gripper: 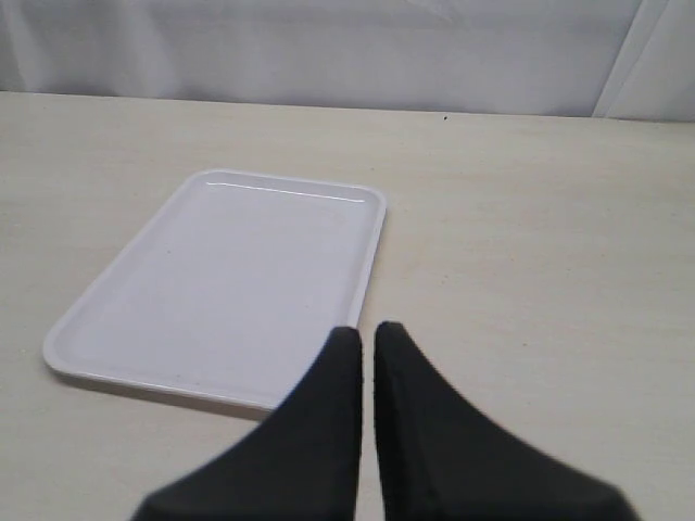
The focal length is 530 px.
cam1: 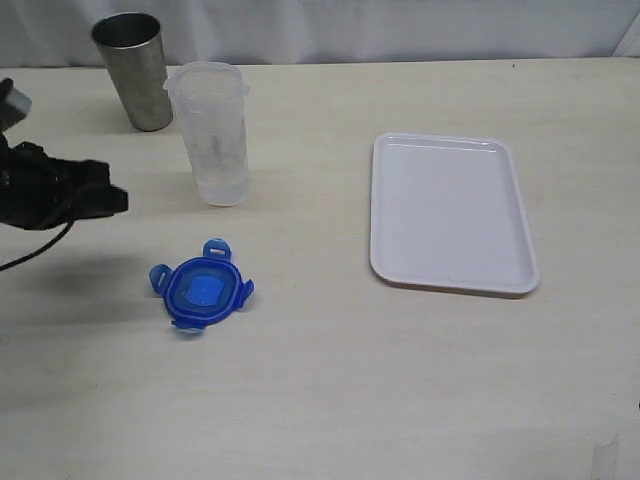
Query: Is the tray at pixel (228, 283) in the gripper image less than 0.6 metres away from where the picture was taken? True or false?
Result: True.
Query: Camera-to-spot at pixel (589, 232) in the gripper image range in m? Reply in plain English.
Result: The spot at pixel (589, 232) in the gripper image sits about 0.48 metres away.
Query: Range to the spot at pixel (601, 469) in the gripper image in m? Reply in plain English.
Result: The camera is 0.30 metres from the spot at pixel (601, 469) in the gripper image.
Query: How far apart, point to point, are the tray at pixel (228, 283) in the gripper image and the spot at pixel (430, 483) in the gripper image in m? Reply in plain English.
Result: Somewhere around 0.36 metres.
